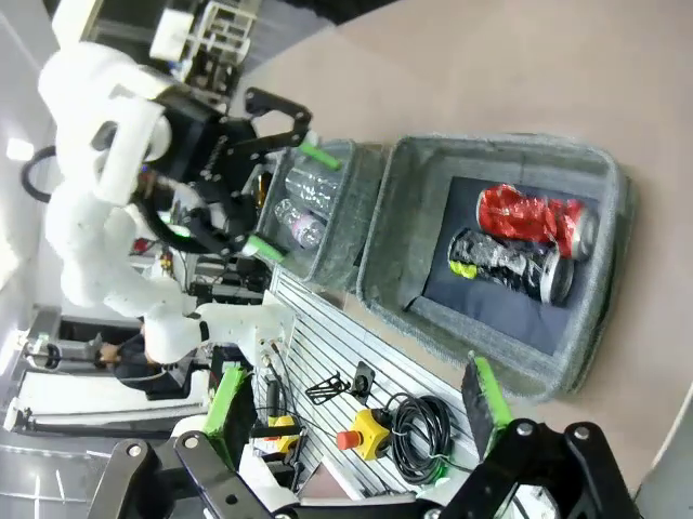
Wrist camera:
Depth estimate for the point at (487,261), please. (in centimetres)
Roughly 38.3 cm.

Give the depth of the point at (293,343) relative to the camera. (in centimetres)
Roughly 108.7 cm.

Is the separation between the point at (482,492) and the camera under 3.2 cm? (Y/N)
N.

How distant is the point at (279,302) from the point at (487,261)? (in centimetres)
Roughly 87.2 cm.

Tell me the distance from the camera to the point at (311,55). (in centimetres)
Roughly 91.0 cm.

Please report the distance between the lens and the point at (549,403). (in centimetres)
Roughly 34.9 cm.

